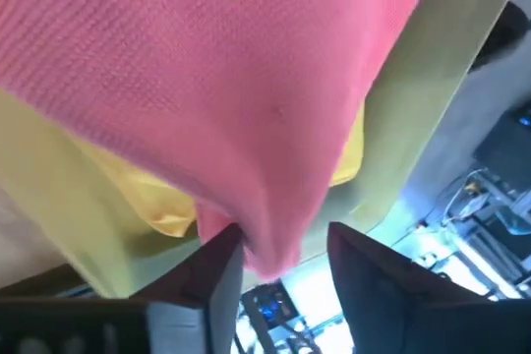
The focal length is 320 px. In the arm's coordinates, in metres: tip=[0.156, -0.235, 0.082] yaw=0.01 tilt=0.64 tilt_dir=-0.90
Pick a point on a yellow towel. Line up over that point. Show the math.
Yellow towel: pixel (151, 201)
Going straight down, the gripper lands at: (278, 217)
Gap right in the image: about -0.043 m
Gap up in the image: about -0.057 m, after correcting for the viewing angle (in raw pixels, the point is above the landing spot)
Image right, in the arm's axes = (cos(yaw), sin(yaw)) = (cos(0.01), sin(0.01)) = (1.000, 0.010)
Image up, in the arm's axes = (-sin(yaw), cos(yaw)) = (-0.010, 1.000)
Move = gap right * image right + gap up * image up = -0.043 * (1.000, 0.010) + (-0.057) * (-0.010, 1.000) = (-0.042, -0.057) m
New position = tip + move = (0.156, -0.235) + (-0.042, -0.057) = (0.114, -0.292) m
Distance to move = sqrt((-0.042)^2 + (-0.057)^2) = 0.071 m
Lined up before moving (within 0.02 m)? 0.071 >= 0.02, so no
